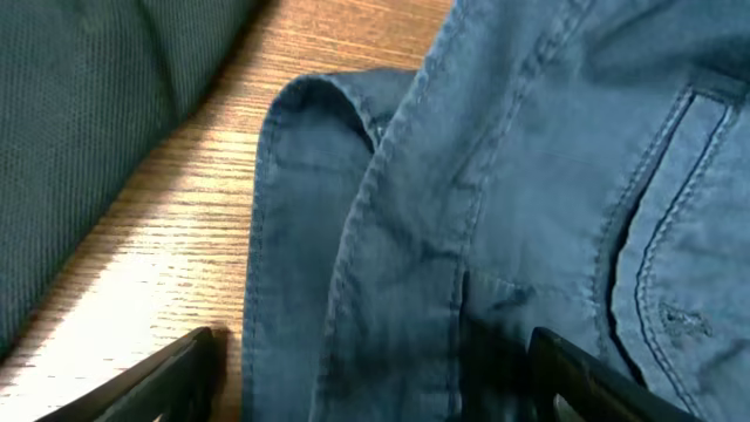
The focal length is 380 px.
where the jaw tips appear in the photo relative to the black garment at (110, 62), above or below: below
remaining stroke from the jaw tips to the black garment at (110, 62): 0.8 inches
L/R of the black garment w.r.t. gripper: left
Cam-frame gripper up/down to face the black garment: up
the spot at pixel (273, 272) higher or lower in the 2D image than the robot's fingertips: higher
